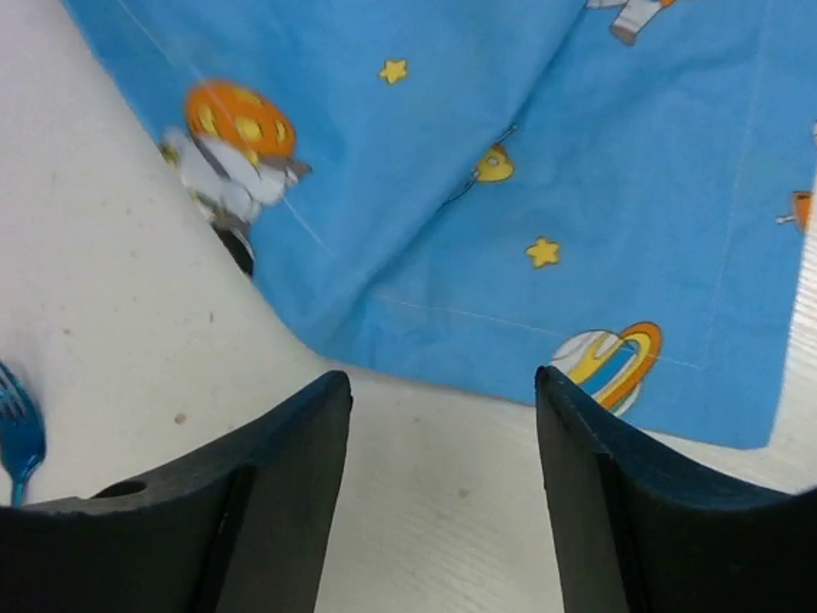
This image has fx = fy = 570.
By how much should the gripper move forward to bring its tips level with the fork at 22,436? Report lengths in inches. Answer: 1.6
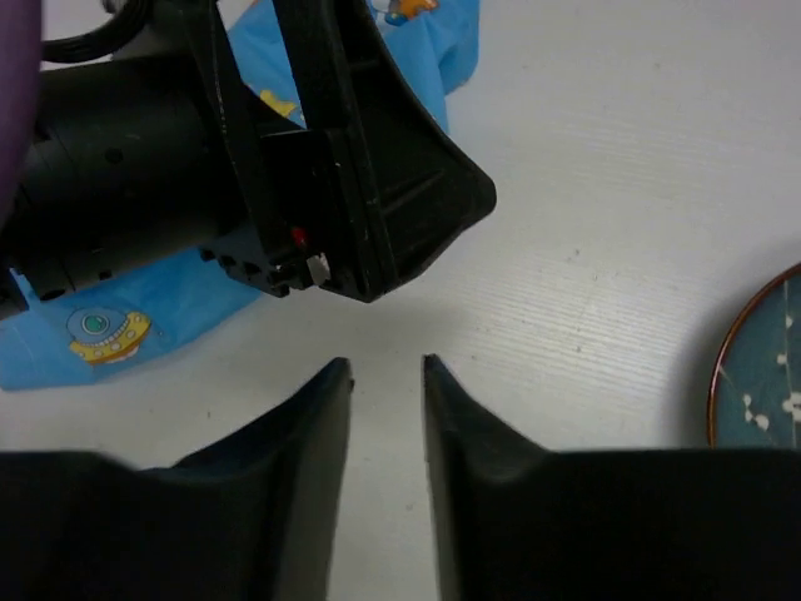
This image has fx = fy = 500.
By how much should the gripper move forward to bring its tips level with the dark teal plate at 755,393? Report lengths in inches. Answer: 1.7
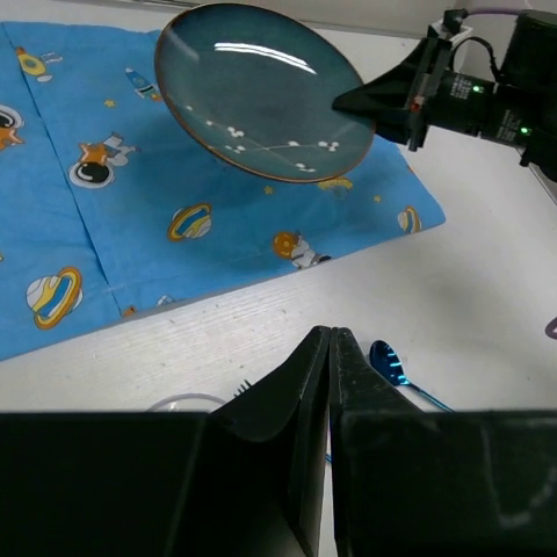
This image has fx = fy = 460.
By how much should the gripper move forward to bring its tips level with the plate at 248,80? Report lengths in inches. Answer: 13.7
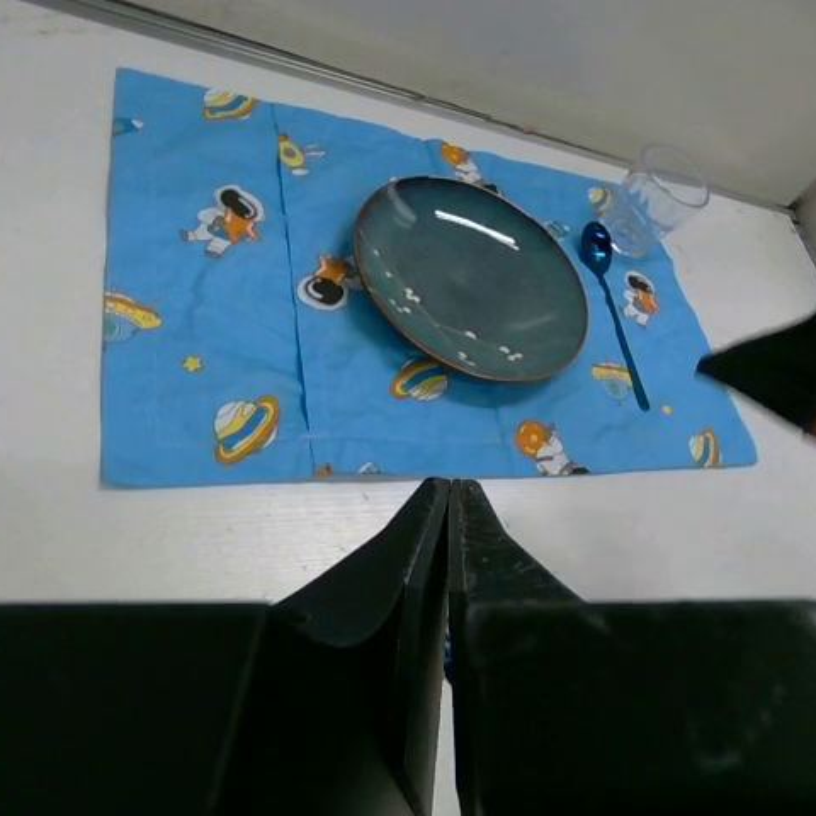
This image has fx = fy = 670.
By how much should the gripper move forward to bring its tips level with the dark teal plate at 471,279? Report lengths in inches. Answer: 14.7
